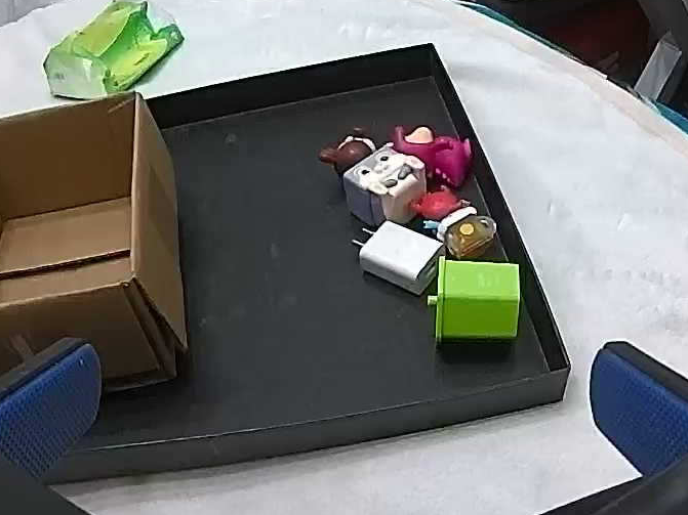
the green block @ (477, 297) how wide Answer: 5.3 centimeters.
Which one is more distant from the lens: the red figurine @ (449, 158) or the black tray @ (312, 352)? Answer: The red figurine.
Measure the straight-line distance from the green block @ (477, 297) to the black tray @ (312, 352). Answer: 11.4 centimeters.
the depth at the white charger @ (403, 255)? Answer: 49.5 centimeters.
